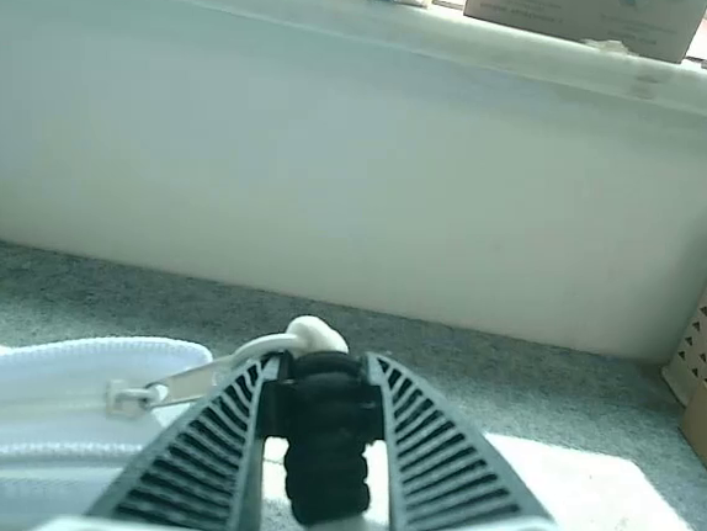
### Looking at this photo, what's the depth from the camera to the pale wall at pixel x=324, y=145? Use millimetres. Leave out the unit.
509

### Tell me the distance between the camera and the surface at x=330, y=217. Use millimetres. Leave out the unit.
541

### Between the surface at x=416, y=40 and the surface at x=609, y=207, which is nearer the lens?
surface at x=416, y=40

